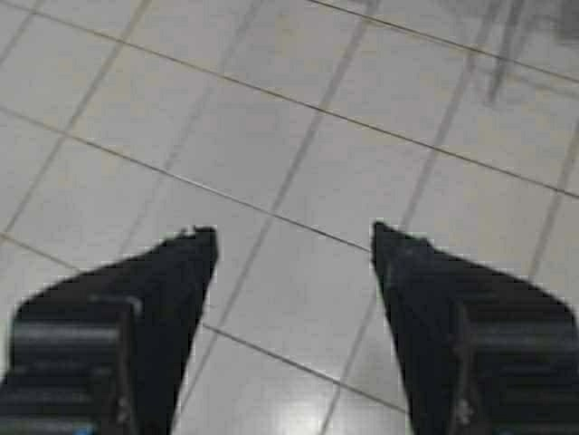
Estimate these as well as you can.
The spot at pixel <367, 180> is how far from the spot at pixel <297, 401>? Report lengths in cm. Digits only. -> 49
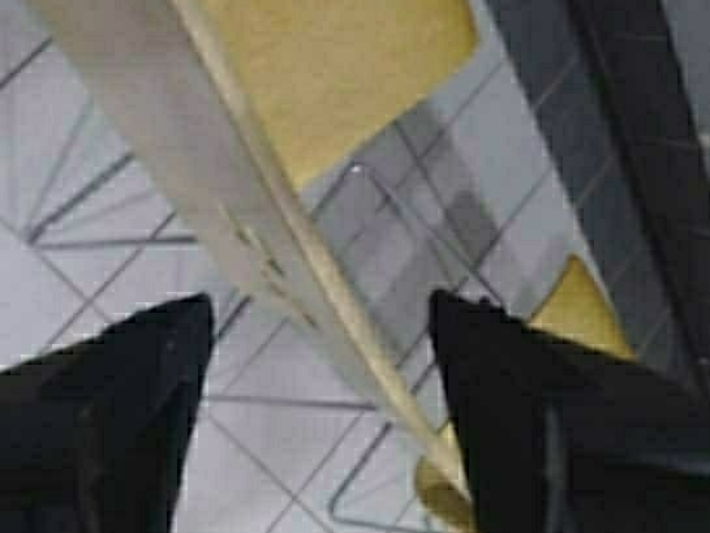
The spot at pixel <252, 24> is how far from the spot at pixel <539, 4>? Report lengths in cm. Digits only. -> 91
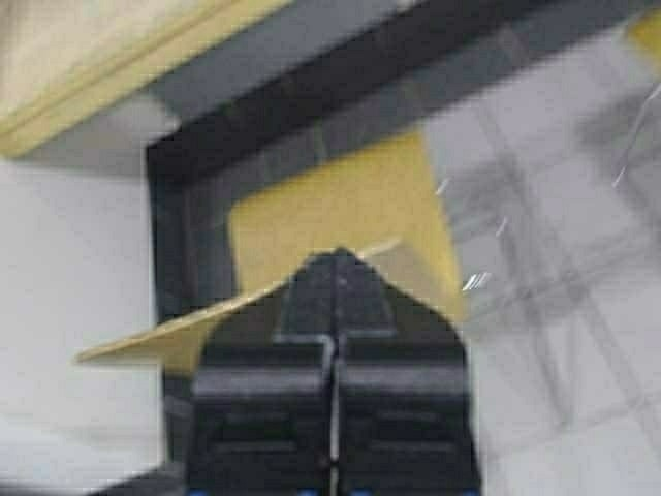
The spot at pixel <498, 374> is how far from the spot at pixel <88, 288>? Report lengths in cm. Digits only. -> 81
